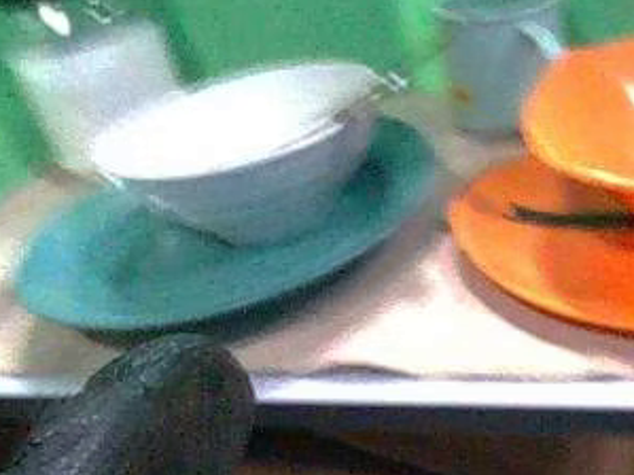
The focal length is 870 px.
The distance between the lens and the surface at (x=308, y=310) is 41.3 cm.
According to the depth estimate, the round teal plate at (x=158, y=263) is 48.5 cm from the camera.
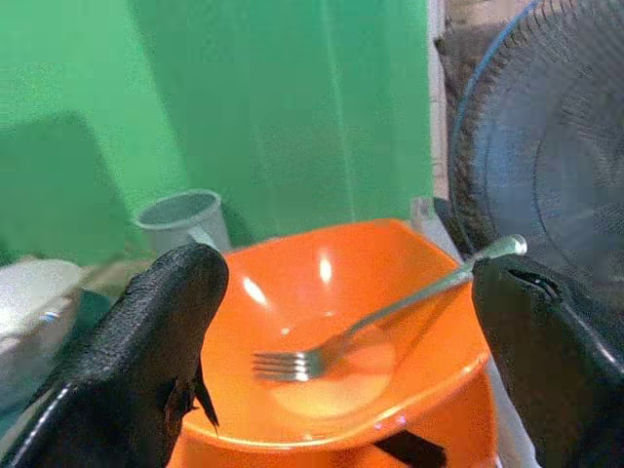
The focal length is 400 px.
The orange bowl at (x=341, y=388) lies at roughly 24.5 cm from the camera.
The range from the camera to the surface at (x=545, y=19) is 42.0 cm.
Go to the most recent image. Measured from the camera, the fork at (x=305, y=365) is 25.7 cm away.
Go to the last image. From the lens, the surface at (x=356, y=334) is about 27.3 cm away.
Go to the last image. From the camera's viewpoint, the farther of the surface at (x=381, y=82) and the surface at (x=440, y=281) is the surface at (x=381, y=82).
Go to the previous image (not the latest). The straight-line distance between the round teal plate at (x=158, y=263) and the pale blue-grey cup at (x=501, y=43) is 22.4 cm.
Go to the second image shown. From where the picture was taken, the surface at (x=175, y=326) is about 7.2 cm away.
